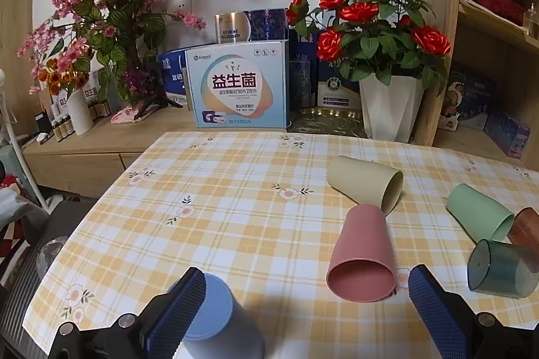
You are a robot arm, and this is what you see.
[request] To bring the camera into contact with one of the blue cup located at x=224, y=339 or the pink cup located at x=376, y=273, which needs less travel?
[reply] the blue cup
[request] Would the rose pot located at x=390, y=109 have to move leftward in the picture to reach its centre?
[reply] yes
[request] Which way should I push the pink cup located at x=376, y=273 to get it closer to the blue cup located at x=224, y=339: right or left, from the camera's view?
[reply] left
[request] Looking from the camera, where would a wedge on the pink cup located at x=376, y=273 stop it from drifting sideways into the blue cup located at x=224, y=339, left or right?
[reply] left
